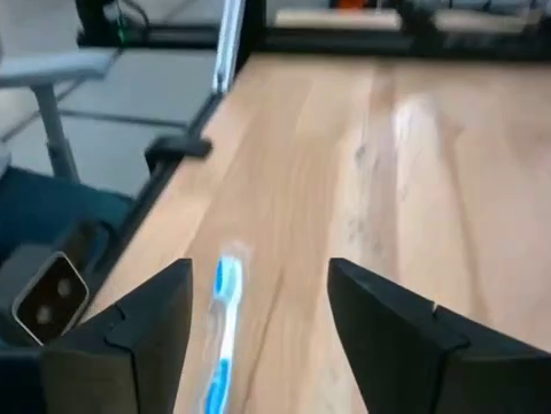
To face the toothbrush head-on, the hand should translate 8 mm to the left and 65 mm down.
The camera is separated from the toothbrush by 234 mm.
